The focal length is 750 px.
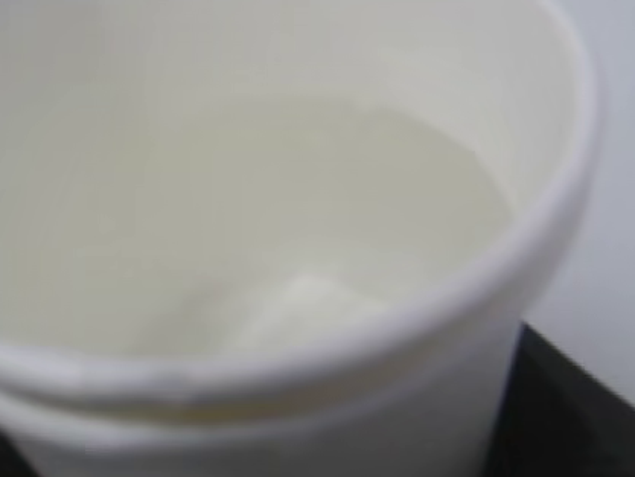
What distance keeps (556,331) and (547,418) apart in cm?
13.4

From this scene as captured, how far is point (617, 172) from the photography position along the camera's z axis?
266 mm

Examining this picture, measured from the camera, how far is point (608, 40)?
33.9cm

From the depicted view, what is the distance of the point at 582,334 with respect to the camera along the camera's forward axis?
21.4cm

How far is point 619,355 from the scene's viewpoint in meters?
0.21

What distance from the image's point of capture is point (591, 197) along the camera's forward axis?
0.26 meters

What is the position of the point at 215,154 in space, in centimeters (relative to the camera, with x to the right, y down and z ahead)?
(-1.7, -1.4, 12.2)

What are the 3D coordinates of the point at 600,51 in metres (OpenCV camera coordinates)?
(0.124, -0.083, 0.333)

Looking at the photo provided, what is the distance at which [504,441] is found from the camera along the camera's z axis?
0.331 feet

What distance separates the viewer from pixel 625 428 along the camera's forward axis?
8.1 centimetres

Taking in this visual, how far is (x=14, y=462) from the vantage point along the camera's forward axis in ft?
0.28

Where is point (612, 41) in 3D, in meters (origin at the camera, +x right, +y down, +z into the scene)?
(0.131, -0.088, 0.337)

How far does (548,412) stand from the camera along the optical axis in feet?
0.29
